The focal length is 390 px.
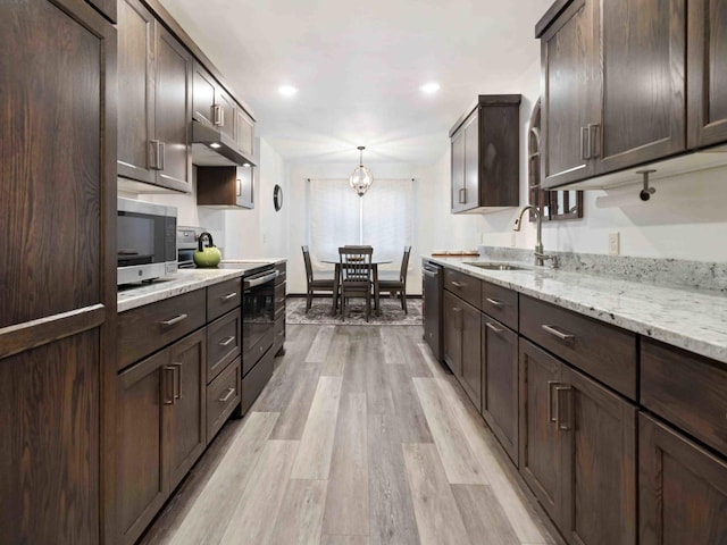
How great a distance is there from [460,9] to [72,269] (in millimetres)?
2590

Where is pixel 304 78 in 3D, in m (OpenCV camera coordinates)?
(-0.52, -1.73, 3.49)

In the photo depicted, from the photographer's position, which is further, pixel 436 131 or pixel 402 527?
pixel 436 131

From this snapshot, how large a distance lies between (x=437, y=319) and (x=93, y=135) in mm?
2789

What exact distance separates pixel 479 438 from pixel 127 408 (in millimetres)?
1681

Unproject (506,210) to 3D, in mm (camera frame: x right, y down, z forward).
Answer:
(1302, -565, 3576)

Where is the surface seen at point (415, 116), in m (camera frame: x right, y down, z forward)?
(0.59, -1.80, 4.50)

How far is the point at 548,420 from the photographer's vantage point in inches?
53.6

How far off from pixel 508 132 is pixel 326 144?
3156 mm

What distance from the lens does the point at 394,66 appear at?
323 centimetres

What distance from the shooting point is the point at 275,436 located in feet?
6.97

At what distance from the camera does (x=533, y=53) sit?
9.85ft

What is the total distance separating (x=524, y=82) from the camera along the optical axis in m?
3.33

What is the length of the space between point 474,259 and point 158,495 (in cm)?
313

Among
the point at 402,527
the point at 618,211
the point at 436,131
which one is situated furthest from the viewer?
the point at 436,131

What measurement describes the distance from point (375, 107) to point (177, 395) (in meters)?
3.61

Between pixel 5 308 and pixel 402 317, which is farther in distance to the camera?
pixel 402 317

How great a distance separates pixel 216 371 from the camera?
193cm

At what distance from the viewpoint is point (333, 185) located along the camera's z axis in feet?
23.5

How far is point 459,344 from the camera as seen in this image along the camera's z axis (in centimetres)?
269

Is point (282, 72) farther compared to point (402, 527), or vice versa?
point (282, 72)

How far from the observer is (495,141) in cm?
325

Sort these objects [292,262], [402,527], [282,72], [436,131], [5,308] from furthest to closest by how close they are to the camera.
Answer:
[292,262] → [436,131] → [282,72] → [402,527] → [5,308]
